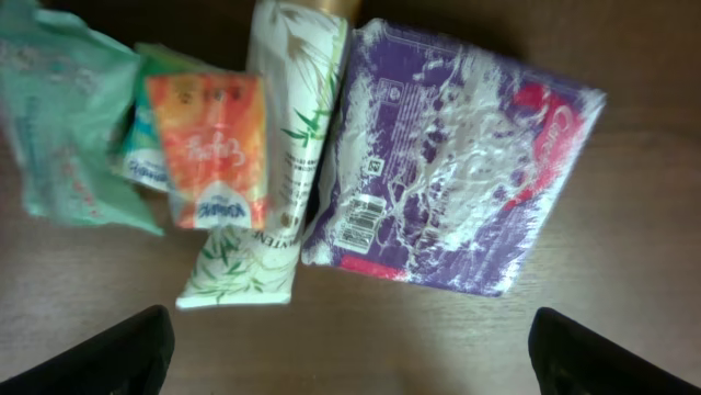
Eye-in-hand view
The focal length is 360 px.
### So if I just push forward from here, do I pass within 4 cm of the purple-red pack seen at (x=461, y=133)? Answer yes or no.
No.

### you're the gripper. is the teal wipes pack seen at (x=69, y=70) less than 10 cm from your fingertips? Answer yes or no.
No.

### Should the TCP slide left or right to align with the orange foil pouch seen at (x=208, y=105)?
Left.

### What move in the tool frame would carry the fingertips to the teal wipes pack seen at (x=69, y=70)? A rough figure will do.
5 in to the left, then 2 in up, then 4 in forward.

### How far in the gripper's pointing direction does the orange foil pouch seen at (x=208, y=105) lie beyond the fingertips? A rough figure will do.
Around 3 in.

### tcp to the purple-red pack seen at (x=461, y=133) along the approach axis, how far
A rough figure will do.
Around 3 in.

